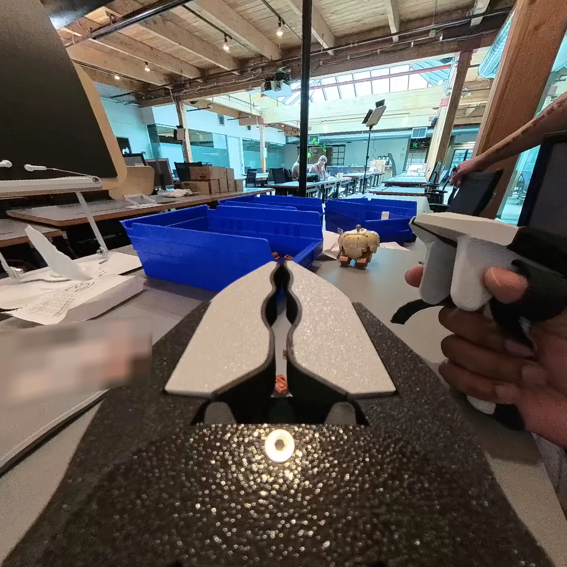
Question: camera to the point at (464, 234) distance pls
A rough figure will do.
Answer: 16 centimeters

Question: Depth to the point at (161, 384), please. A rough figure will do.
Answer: 6 centimeters

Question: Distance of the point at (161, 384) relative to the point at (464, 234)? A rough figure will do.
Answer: 19 centimeters

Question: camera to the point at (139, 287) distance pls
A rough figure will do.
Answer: 37 centimeters

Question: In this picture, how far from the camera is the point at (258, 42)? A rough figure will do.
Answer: 469 centimeters

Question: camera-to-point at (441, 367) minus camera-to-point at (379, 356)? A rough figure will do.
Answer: 13 centimeters

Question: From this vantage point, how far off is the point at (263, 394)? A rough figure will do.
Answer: 7 centimeters

